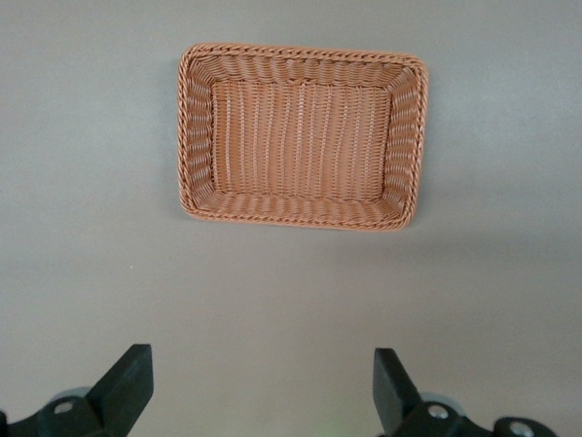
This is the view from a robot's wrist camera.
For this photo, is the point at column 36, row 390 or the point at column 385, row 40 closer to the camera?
Pretty sure it's the point at column 385, row 40.
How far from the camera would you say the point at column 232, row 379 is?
0.666 m or so.
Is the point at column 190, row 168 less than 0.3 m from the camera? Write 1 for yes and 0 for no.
0
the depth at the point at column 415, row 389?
It's 0.118 m away.
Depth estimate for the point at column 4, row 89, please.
Approximately 0.585 m.
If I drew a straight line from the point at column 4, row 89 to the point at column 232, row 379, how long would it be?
It's about 0.604 m.
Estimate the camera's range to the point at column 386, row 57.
Around 0.514 m.
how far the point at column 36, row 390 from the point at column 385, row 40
Roughly 0.850 m in a straight line.
